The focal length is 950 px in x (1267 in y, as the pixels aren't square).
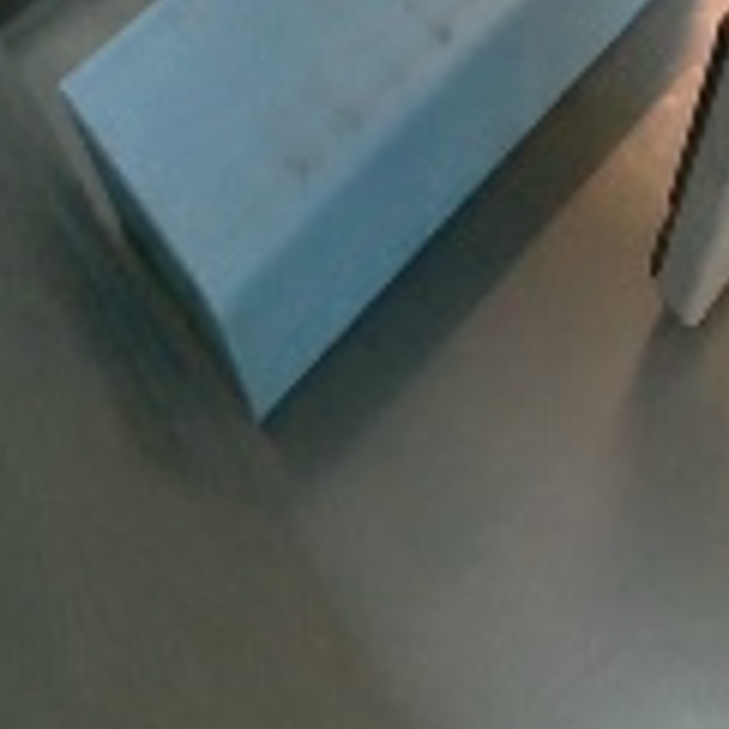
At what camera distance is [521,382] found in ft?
0.43

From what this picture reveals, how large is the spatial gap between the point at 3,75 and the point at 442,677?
99 millimetres

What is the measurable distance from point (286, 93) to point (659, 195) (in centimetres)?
5.8

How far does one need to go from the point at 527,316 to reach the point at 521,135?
0.076 feet

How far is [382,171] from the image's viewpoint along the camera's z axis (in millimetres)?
123

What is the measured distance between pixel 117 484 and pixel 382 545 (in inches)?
1.39

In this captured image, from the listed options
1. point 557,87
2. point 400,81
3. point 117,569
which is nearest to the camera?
point 117,569

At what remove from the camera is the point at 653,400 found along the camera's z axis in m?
0.13

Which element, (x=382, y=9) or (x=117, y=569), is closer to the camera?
(x=117, y=569)

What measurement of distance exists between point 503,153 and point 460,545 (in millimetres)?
46

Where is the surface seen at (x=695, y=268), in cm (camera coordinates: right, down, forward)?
(4.4, -1.0, 12.4)

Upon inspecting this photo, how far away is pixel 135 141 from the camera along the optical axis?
0.12m

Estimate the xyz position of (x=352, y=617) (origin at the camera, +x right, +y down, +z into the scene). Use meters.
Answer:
(-0.001, 0.024, 0.123)

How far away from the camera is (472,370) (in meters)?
0.13

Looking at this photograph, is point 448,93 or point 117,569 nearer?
point 117,569

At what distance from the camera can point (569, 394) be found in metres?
0.13

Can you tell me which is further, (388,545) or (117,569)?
(388,545)

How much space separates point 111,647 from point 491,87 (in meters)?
0.07

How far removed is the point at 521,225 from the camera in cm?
14.1

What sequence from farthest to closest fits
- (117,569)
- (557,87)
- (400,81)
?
1. (557,87)
2. (400,81)
3. (117,569)

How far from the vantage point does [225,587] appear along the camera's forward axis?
0.11m

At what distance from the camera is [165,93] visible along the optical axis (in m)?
0.13

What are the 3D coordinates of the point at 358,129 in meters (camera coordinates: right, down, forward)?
(-0.001, -0.023, 0.120)
